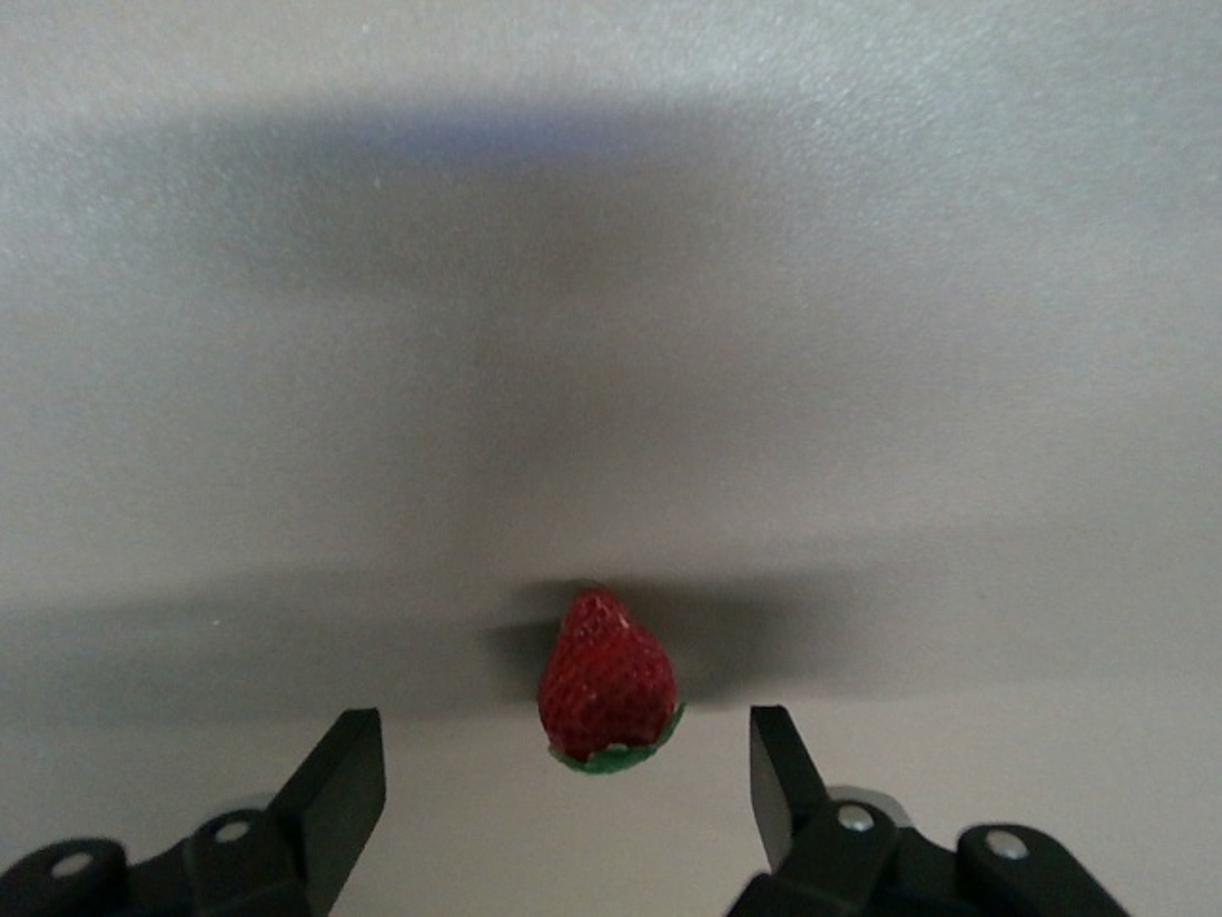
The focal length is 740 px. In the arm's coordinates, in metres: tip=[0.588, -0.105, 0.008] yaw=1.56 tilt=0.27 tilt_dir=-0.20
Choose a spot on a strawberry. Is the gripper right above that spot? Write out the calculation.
Strawberry: at (608, 711)
Where the gripper would land: (567, 730)
Error right in the image ≈ 0.010 m
Error up in the image ≈ 0.013 m
Image right, in the arm's axes = (cos(yaw), sin(yaw)) = (cos(1.56), sin(1.56)) = (0.011, 1.000)
Image up, in the arm's axes = (-sin(yaw), cos(yaw)) = (-1.000, 0.011)
Move = error right · image right + error up · image up = 0.010 · (0.011, 1.000) + 0.013 · (-1.000, 0.011) = (-0.013, 0.010) m
New position = tip + move = (0.588, -0.105) + (-0.013, 0.010) = (0.575, -0.095) m
Length of the move = √((-0.013)² + 0.010²) = 0.016 m
Lined up (within 0.02 m)? 0.016 < 0.02, so yes
